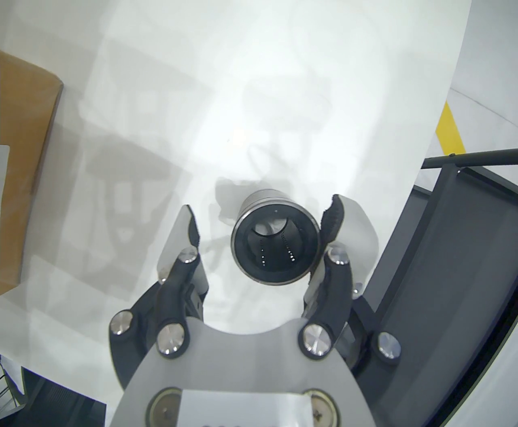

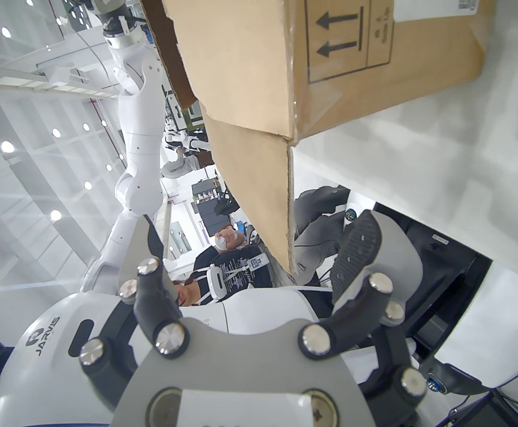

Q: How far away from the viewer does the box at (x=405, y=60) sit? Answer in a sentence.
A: Measured from the camera, the box at (x=405, y=60) is 9.4 cm away.
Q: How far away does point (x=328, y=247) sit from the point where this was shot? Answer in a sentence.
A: The camera sees point (x=328, y=247) at a depth of 82.0 cm.
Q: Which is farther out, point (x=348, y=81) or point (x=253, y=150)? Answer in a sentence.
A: In this photo, of point (x=348, y=81) and point (x=253, y=150), the more distant one is point (x=253, y=150).
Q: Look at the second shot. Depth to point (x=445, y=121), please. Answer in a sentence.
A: In camera coordinates, point (x=445, y=121) has a depth of 15.0 cm.
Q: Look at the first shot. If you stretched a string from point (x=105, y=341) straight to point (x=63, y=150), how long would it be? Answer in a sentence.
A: A string stretched from point (x=105, y=341) to point (x=63, y=150) would measure 20.8 cm.
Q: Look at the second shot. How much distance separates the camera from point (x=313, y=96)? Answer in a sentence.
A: The depth of point (x=313, y=96) is 8.6 cm.
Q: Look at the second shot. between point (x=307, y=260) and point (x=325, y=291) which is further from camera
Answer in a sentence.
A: Looking at point (x=307, y=260) and point (x=325, y=291), the one further back is point (x=307, y=260).
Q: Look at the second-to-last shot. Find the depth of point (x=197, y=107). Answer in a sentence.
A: Point (x=197, y=107) lies at roughly 16.9 cm from the camera.
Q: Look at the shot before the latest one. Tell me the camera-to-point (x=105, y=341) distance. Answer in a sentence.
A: From the lens, point (x=105, y=341) is about 20.4 cm away.
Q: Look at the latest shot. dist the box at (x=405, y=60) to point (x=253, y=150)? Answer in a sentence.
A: Point (x=253, y=150) lies at a distance from the box at (x=405, y=60) of about 10.6 cm.
